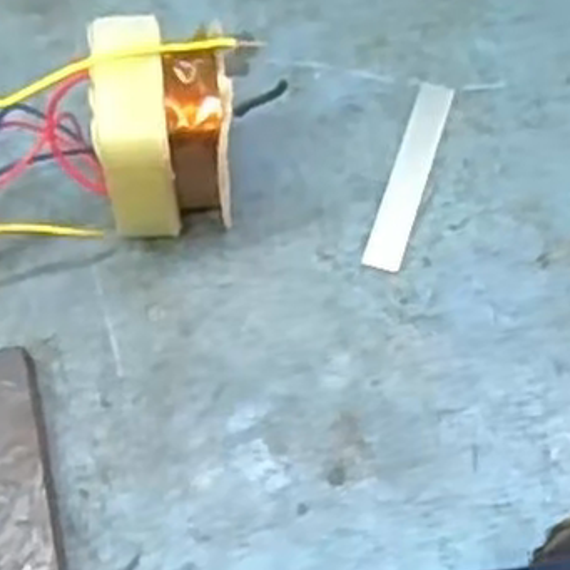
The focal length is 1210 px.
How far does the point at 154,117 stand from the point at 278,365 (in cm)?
8.1

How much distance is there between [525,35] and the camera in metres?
0.391

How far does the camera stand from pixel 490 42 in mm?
392

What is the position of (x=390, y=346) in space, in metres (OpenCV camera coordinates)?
(0.031, 0.018, 0.355)

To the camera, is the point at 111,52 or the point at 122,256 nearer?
the point at 111,52

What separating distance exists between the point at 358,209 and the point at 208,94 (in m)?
0.067

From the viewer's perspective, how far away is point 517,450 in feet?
1.111

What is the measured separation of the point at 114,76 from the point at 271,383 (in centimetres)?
9.8

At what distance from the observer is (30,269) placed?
376 mm

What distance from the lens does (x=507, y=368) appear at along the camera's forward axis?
0.349 m

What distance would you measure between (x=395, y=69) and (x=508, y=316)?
0.093 meters

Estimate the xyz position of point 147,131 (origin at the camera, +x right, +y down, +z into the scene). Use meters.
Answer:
(-0.036, -0.041, 0.323)

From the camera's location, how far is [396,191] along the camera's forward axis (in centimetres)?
37.4

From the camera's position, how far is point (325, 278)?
36.5 centimetres

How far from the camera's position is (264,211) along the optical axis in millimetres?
375

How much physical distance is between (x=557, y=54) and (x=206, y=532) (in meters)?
0.187

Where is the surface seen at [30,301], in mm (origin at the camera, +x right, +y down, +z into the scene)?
(-76, 5, 371)

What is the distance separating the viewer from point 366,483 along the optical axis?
13.35 inches

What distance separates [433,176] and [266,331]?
0.072m
